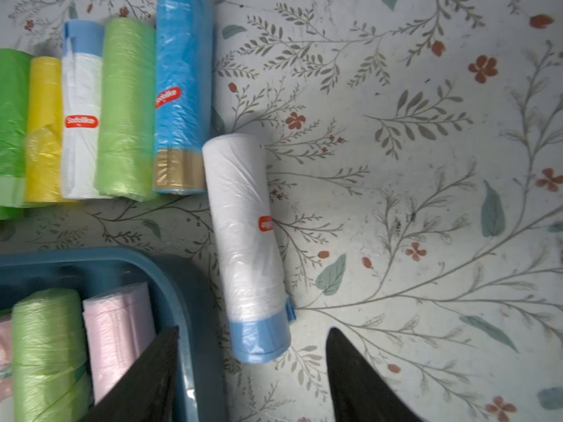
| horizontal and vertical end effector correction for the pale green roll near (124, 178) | left: 101mm, up: 25mm |
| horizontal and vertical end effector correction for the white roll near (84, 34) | left: 146mm, up: 121mm |
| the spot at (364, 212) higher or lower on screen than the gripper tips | higher |
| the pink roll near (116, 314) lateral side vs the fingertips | left |
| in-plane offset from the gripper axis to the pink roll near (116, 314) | left: 105mm, down: 61mm |
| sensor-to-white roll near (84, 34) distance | 202mm |
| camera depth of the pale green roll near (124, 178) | 183mm |
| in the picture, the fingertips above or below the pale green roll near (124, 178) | below |
